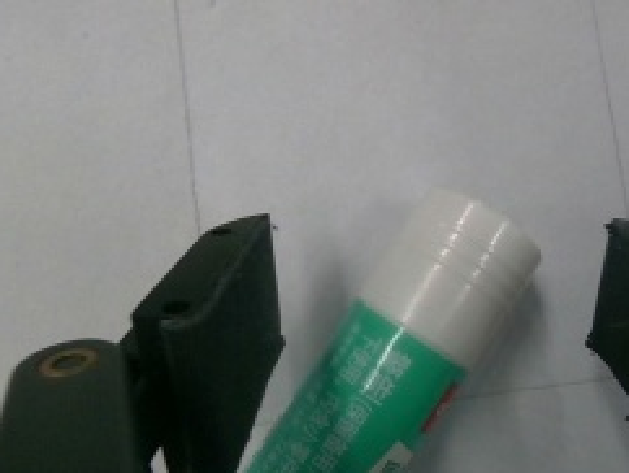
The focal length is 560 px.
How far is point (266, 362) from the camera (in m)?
0.098
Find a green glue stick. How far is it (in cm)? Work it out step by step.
Position in the image: (450, 276)
Edges: (300, 392), (406, 462)
Size in pixels = √((406 - 300)² + (462 - 392)²) = 127 px
Actual size ≈ 2.3 cm
Depth = focal length · actual size / size in pixels = 560 · 2.3 / 127 = 10.1 cm
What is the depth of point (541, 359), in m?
0.120
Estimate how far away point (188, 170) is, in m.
0.128
